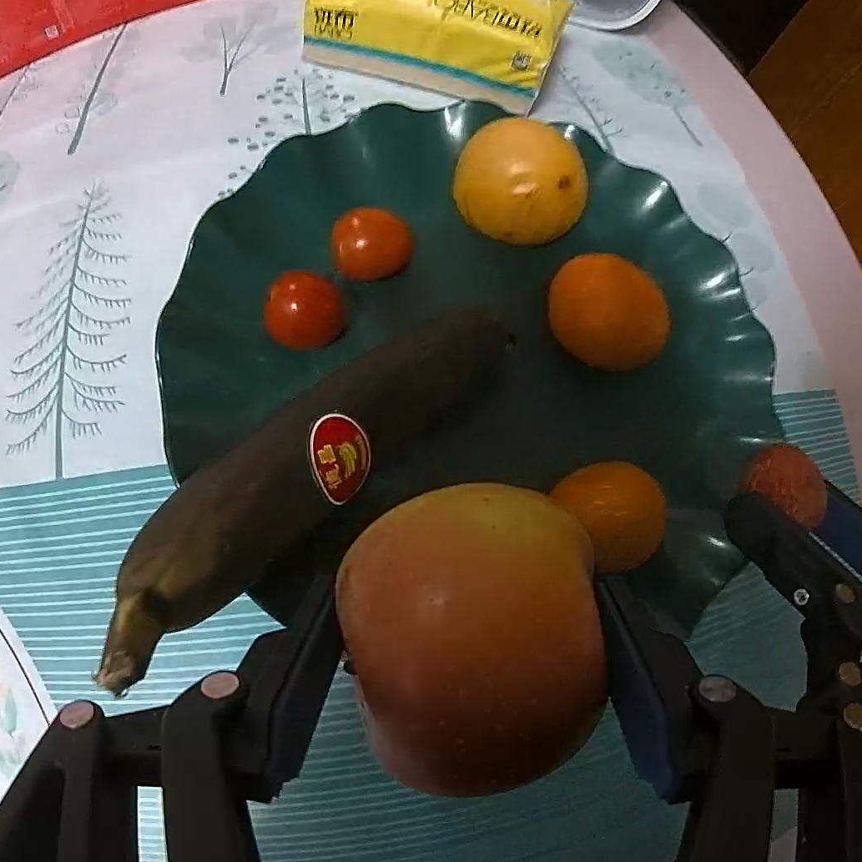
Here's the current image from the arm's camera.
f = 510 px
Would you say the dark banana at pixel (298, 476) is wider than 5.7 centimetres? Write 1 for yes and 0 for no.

0

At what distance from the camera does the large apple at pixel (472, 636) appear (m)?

0.079 metres

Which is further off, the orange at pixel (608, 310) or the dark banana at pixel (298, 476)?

the orange

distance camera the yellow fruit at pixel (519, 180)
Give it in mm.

169 millimetres

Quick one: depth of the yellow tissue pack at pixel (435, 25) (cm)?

18.8 centimetres

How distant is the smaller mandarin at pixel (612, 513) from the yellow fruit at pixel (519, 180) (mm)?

123 millimetres

